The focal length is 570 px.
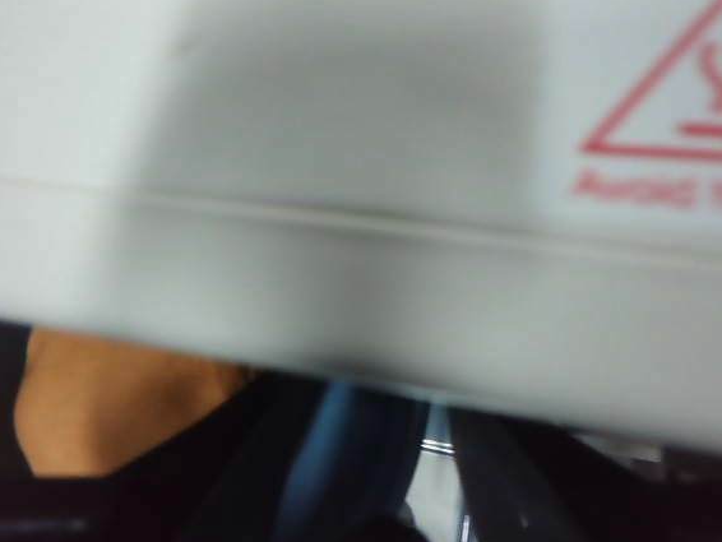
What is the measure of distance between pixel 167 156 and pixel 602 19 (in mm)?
64

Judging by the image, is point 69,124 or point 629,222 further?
point 69,124

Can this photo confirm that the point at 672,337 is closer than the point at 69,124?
Yes

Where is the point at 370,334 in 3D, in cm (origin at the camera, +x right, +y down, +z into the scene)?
(0.1, 0.9, 7.7)

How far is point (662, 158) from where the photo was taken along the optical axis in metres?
0.07

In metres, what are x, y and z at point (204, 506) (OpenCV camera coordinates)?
(-0.016, 0.025, 0.061)

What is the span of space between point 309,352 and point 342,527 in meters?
0.05

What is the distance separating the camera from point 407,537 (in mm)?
62

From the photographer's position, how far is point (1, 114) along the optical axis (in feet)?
0.31

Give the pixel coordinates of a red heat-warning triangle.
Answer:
(709, 82)

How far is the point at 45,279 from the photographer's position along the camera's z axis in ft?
0.30

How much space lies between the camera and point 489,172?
76mm

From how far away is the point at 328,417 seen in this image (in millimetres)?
107

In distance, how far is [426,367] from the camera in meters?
0.07

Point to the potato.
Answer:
(111, 401)

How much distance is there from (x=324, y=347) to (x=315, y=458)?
3.8cm

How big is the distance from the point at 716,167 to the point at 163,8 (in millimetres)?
81

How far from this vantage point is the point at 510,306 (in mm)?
74
